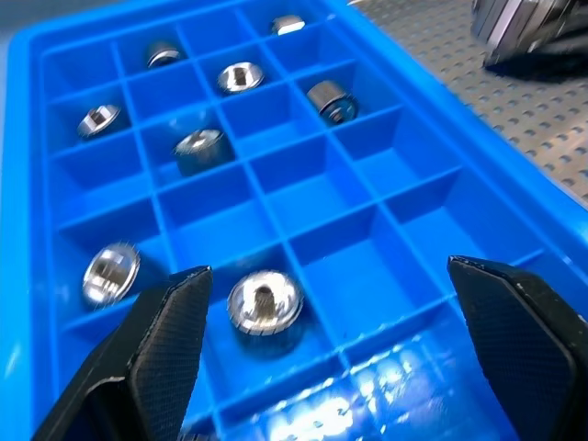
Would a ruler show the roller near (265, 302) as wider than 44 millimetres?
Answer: No.
